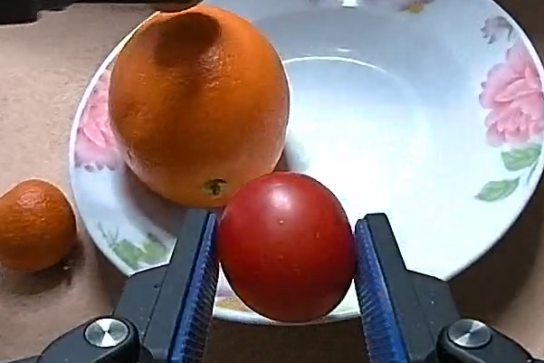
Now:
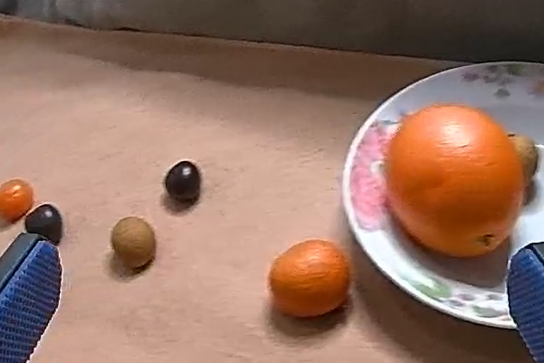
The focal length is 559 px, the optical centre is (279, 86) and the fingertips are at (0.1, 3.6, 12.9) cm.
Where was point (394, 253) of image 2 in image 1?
[115, 200]
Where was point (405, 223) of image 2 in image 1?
[128, 163]
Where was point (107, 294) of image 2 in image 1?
out of view
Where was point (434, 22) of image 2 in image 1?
out of view
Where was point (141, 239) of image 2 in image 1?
out of view
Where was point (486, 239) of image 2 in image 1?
[215, 185]
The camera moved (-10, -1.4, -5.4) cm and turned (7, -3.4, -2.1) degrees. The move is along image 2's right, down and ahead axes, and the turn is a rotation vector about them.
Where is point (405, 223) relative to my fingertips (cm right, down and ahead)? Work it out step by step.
Match in image 1: (128, 163)
Lens distortion: small
Corrected for the turn = (128, 163) rotated by (-7, 3.4, 2.1) degrees = (156, 227)
Disparity in x = 156 - 405 = -249 px
Pixels from centre = 156 - 279 = -123 px
Depth = (focal length · move right - pixels from centre · move ahead) / disparity = (559 · (-10) - (-123) · (-5.4)) / (-249) = (-5590 - 664.2) / (-249) = -6254.2 / (-249) = 25.1 cm
Right of the camera ≈ 5.9 cm
Down from the camera ≈ 6.4 cm
Offset = (right, down, depth) - fingertips = (5.9, 6.4, 25.1) - (0.1, 3.6, 12.9) = (5.8, 2.8, 12.2) cm
Would closing now pinch that exact spot? no
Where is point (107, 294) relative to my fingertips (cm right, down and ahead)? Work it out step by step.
Match in image 1: out of view, so can't triangulate
Depth by eye ≈ 27.0 cm
Right of the camera ≈ -9.1 cm
Down from the camera ≈ 11.0 cm
Offset = (right, down, depth) - fingertips = (-9.1, 11.0, 27.0) - (0.1, 3.6, 12.9) = (-9.2, 7.4, 14.1) cm
Would closing now pinch that exact spot? no
